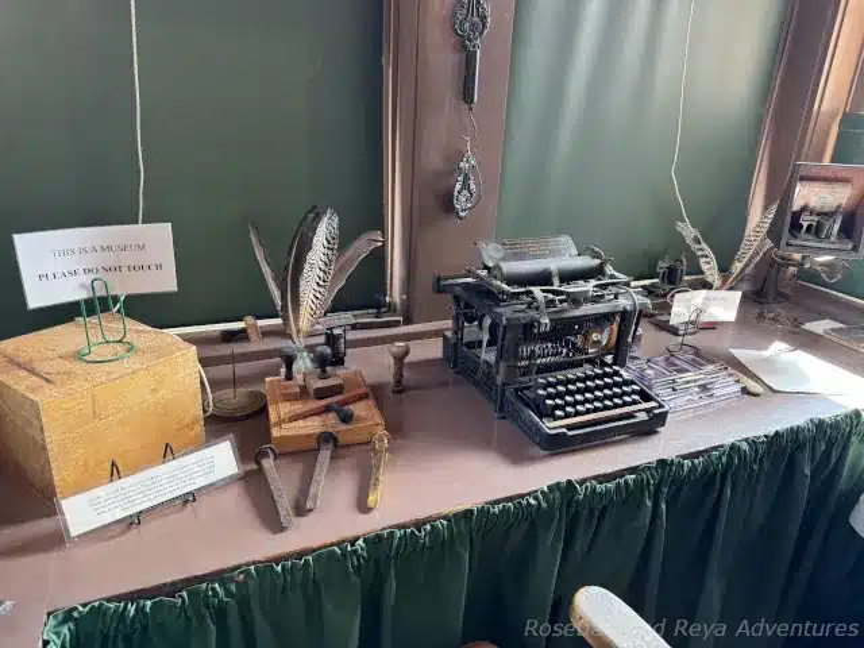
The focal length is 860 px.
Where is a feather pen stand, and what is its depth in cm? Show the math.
Pixel: (311, 273)
Endpoints: (296, 374), (334, 211)
Size in pixels = sqrt((334 - 296)**2 + (374 - 211)**2) = 167 px
Physical size ~ 28.0 cm
Depth = focal length * physical size / size in pixels = 860 * 28.0 / 167 = 144.2 cm
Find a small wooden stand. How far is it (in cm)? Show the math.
Pixel: (320, 421)
Endpoints: (270, 419), (381, 416)
Size in pixels = sqrt((381 - 270)**2 + (419 - 416)**2) = 111 px
Physical size ~ 18.2 cm
Depth = focal length * physical size / size in pixels = 860 * 18.2 / 111 = 141.0 cm
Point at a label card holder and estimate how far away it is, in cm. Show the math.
Pixel: (150, 489)
Endpoints: (61, 523), (238, 454)
Size in pixels = sqrt((238 - 61)**2 + (523 - 454)**2) = 190 px
Physical size ~ 27.1 cm
Depth = focal length * physical size / size in pixels = 860 * 27.1 / 190 = 122.7 cm
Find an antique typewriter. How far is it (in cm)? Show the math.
Pixel: (550, 342)
Endpoints: (479, 245), (631, 434)
Size in pixels = sqrt((631 - 479)**2 + (434 - 245)**2) = 243 px
Physical size ~ 43.2 cm
Depth = focal length * physical size / size in pixels = 860 * 43.2 / 243 = 152.9 cm
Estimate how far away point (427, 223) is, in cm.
174.5
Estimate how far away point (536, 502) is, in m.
1.324
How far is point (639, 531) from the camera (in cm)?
144.6
